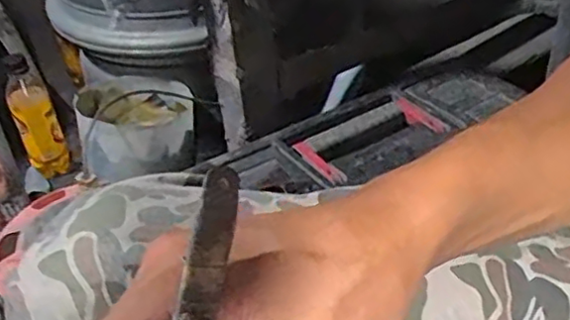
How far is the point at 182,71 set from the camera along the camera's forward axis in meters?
0.88

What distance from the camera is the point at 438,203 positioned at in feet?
0.77

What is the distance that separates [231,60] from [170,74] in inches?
8.61

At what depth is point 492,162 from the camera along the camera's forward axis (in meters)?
0.26

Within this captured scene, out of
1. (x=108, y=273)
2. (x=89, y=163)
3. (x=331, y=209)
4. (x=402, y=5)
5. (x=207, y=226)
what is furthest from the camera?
(x=402, y=5)

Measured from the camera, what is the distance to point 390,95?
2.419 ft

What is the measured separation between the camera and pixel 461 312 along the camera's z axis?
0.909 feet

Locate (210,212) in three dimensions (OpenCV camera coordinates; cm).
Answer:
(-2.3, 1.6, 19.6)

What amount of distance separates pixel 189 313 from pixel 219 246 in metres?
0.02

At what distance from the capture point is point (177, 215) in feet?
0.95

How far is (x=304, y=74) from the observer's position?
74.8 centimetres

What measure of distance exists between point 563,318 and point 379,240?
12.6 centimetres

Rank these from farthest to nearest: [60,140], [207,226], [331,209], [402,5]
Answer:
[402,5]
[60,140]
[331,209]
[207,226]

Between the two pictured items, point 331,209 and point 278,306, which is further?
point 331,209

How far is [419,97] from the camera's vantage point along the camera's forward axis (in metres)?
0.73

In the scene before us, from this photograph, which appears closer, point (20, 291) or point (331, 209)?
point (331, 209)

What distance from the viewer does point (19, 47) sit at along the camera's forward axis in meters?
1.02

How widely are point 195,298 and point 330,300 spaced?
4.4cm

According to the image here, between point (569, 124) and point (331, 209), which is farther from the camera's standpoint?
point (569, 124)

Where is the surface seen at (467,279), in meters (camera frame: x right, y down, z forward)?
(0.082, 0.054, 0.288)

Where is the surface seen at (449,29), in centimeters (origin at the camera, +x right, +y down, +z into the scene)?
(22.4, -17.7, 89.7)

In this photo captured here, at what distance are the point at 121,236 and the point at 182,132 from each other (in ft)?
1.81

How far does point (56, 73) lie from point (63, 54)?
4.3 centimetres
